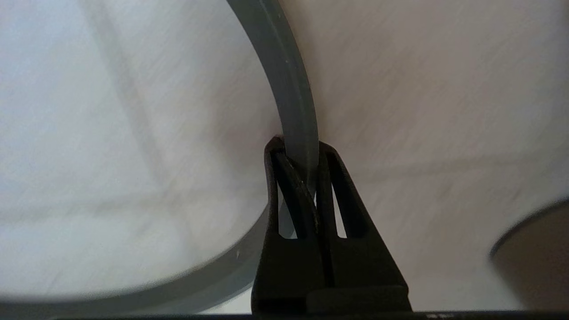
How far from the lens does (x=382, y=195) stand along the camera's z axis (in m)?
0.149

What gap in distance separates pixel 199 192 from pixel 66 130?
57 mm

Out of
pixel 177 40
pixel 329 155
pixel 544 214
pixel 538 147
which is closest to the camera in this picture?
pixel 177 40

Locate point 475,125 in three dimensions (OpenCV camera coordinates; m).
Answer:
(0.085, -0.016, 0.128)

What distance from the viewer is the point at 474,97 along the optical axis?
11.8 centimetres

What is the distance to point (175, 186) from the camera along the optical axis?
0.430 feet

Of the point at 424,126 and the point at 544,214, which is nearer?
the point at 424,126

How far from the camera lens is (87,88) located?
0.102 m

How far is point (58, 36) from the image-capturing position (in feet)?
0.313

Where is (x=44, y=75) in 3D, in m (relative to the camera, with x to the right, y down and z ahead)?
(-0.084, -0.029, 0.098)

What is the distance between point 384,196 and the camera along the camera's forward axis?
0.150m

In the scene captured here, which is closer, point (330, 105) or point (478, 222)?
point (330, 105)

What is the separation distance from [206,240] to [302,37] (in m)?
0.110

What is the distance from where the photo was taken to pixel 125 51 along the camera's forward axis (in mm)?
97

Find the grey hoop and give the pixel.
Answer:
(288,88)

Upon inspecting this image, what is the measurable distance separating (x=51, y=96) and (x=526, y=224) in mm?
255

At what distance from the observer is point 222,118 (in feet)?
0.378

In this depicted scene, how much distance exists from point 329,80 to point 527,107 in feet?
0.304
